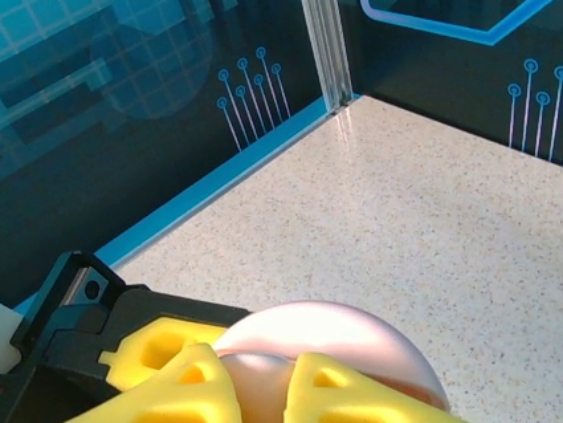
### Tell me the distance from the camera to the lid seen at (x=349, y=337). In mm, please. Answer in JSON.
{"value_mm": 97}

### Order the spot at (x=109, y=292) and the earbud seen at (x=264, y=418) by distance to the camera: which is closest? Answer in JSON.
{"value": "earbud seen at (x=264, y=418)"}

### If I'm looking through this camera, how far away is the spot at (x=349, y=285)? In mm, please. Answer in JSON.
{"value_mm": 605}

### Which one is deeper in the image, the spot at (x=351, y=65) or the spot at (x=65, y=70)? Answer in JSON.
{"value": "spot at (x=351, y=65)"}

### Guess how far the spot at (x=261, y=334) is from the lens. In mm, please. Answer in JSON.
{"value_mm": 100}

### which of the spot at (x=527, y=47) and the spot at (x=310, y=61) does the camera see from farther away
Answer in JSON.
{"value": "spot at (x=310, y=61)"}

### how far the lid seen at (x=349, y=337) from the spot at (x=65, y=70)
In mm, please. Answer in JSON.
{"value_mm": 637}

